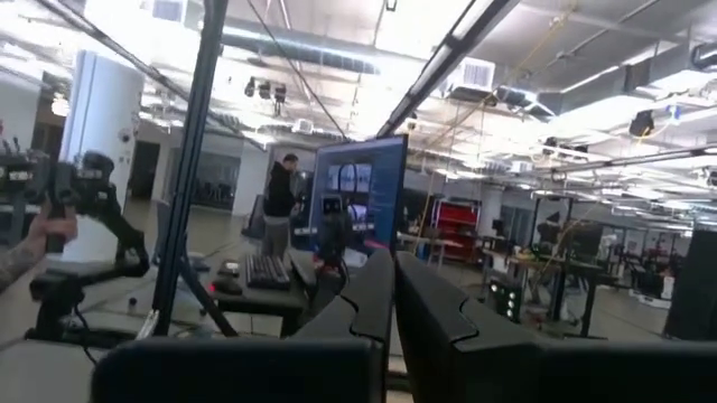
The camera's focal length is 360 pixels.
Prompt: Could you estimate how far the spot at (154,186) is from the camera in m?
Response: 4.06 m

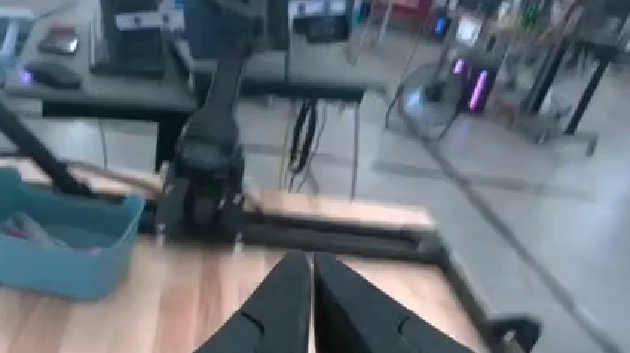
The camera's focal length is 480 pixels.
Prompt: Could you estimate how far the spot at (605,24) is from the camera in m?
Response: 3.65 m

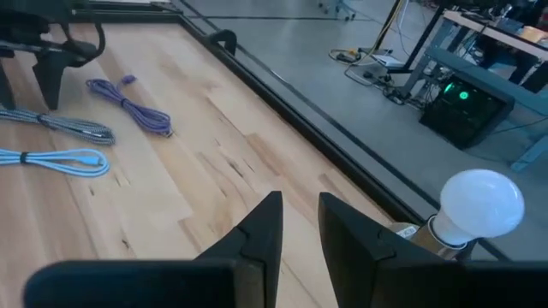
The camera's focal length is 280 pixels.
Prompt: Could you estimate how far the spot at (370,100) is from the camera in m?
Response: 2.65 m

